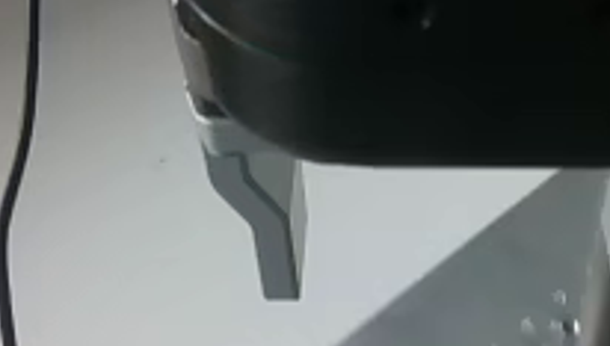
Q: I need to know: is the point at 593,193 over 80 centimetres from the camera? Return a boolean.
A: false
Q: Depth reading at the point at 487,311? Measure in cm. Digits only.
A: 35.9
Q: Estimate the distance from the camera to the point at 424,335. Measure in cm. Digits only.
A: 35.4
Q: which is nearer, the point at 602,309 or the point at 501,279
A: point at 602,309
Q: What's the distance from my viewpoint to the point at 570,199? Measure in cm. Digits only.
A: 40.0
